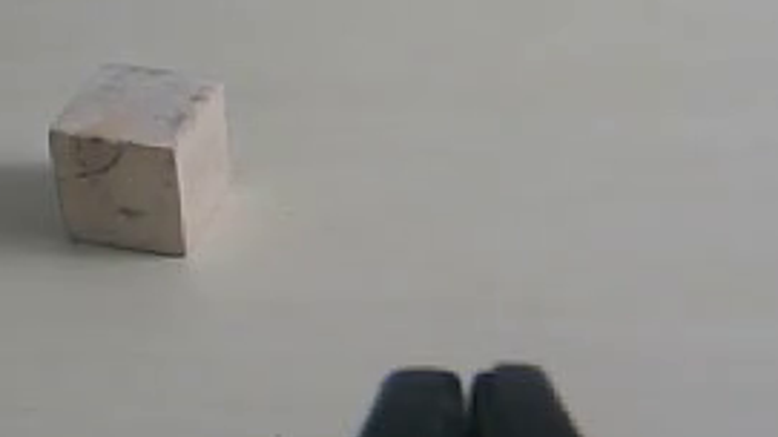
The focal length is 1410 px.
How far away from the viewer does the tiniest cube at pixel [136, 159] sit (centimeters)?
about 40.0 cm

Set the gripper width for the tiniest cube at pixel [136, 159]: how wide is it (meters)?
about 0.054 m

